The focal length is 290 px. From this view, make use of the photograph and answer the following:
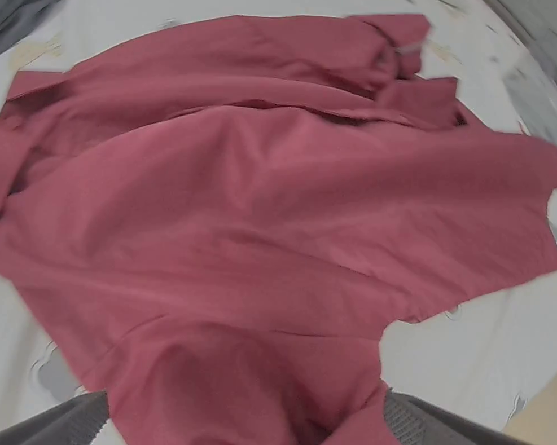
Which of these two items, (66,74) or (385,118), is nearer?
(66,74)

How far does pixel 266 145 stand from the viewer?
209mm

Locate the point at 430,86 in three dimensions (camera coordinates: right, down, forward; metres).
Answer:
(0.166, -0.147, 0.289)

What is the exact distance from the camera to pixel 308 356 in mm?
160

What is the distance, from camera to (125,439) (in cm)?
12.4

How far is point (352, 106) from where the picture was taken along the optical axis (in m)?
0.26

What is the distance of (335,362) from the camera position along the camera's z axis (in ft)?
0.53

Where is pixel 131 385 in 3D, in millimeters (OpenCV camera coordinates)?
(-82, 92, 137)

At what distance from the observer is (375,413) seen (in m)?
0.14

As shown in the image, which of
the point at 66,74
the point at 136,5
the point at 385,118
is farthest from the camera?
the point at 136,5

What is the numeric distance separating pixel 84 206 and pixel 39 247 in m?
0.04

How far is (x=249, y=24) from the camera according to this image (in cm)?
25.5

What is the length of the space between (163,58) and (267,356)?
24.8cm

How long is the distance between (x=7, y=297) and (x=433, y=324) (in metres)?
0.35

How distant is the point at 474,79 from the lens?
44.9 cm

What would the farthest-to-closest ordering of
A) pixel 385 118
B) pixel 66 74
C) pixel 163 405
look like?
pixel 385 118 → pixel 66 74 → pixel 163 405

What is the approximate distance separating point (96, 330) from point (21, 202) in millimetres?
94

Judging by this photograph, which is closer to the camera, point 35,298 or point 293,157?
point 35,298

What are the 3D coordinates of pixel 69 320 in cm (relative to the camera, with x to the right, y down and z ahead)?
(-12.5, 5.8, 14.2)

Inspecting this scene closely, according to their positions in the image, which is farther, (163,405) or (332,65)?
(332,65)

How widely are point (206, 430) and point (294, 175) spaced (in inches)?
6.88

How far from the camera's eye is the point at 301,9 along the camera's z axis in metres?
0.38

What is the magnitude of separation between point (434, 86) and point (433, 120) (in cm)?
3.9
